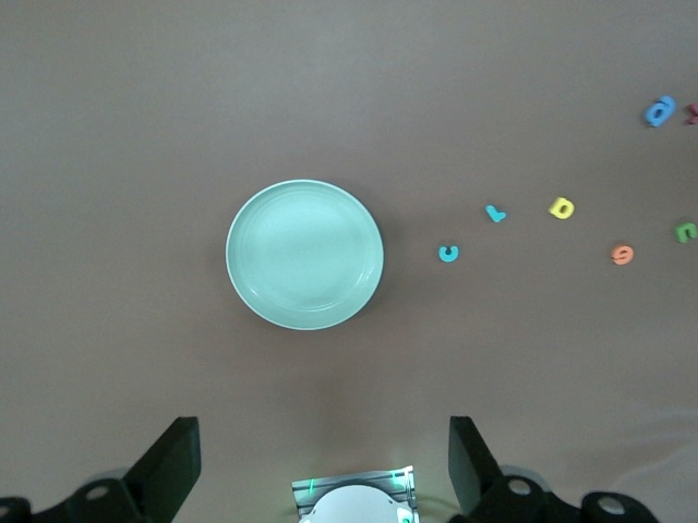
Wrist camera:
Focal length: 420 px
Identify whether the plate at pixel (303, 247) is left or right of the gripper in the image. Left.
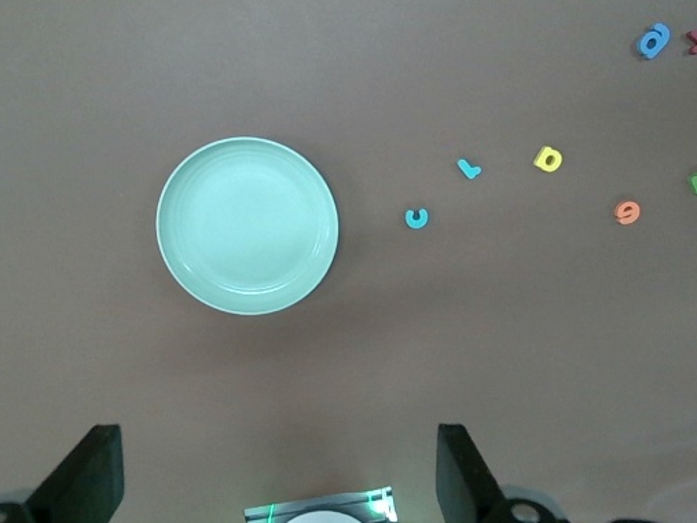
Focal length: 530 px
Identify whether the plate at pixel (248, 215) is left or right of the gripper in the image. Left.
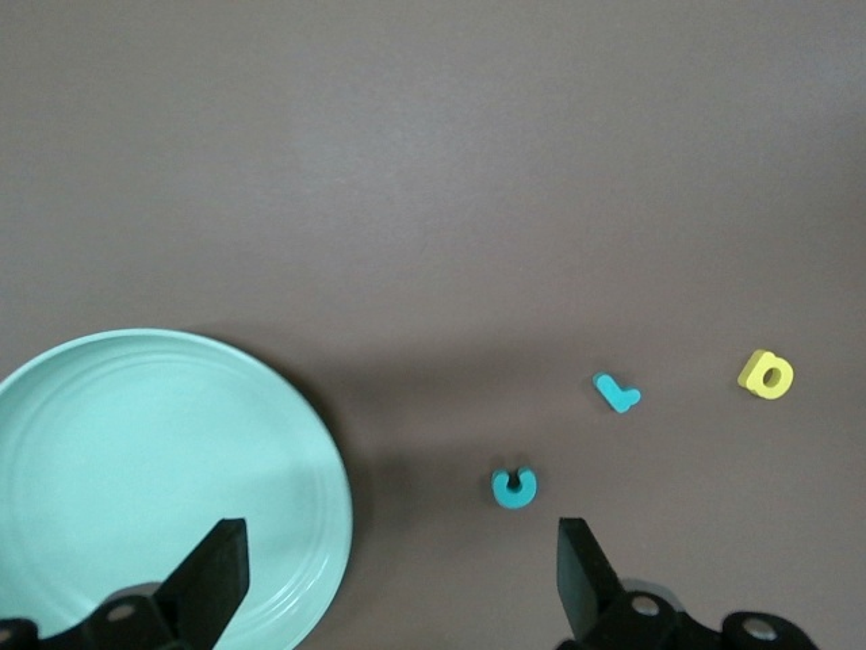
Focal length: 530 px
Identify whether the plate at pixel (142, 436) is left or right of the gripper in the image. Left.
